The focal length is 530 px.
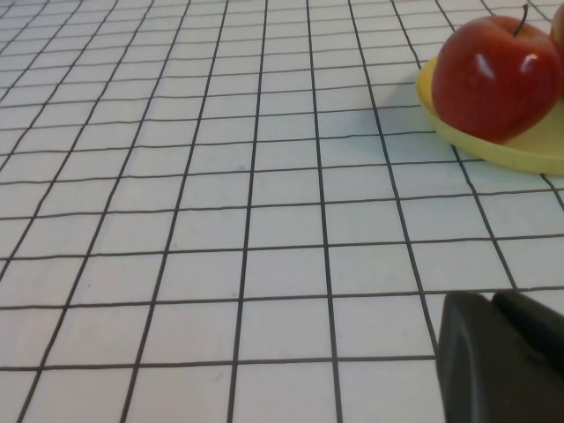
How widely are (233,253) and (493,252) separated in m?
0.15

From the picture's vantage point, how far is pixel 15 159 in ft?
1.32

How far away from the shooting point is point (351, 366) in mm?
252

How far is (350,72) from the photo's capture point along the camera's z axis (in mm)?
478

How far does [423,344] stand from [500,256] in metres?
0.08

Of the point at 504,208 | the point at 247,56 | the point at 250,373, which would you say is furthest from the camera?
the point at 247,56

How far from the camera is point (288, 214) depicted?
1.108ft

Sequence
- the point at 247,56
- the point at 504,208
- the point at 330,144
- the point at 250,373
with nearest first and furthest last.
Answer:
the point at 250,373
the point at 504,208
the point at 330,144
the point at 247,56

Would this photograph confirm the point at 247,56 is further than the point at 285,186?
Yes

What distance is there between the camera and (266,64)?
0.50 meters

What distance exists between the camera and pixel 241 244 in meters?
0.32

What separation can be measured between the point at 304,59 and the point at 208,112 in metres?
0.12

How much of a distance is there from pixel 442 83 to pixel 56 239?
0.27 meters

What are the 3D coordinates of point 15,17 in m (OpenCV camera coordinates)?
(-0.304, -0.233, 0.618)

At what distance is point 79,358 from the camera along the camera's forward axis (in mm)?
267

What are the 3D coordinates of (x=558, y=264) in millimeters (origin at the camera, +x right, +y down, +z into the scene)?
(152, 25, 291)

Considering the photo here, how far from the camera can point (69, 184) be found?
1.239 ft

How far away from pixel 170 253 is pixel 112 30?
35.3 centimetres

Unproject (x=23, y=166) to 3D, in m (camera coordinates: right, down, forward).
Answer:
(-0.188, -0.038, 0.395)

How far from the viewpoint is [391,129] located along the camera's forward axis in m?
0.40

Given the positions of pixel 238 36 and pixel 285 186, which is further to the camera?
pixel 238 36

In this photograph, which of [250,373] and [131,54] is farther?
[131,54]

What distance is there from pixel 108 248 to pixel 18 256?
0.180 feet
